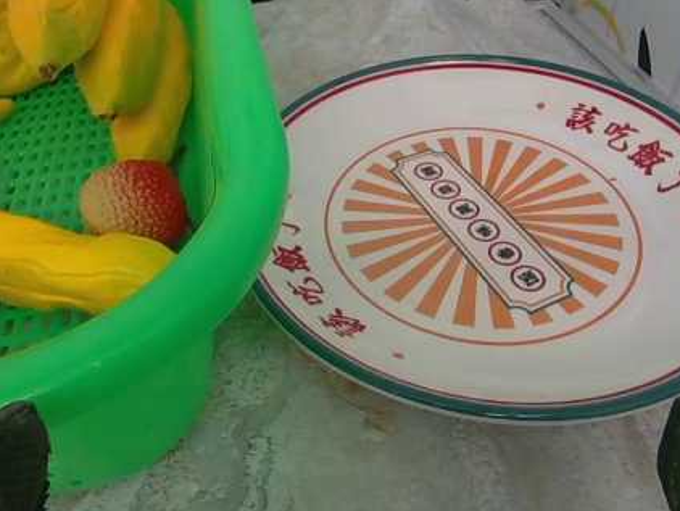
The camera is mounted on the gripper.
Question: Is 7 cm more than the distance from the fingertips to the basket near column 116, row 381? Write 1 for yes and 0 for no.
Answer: 1

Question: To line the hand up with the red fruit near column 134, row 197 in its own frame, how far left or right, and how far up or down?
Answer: left: 77 mm; down: 23 mm

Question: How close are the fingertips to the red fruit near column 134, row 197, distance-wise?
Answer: about 155 mm

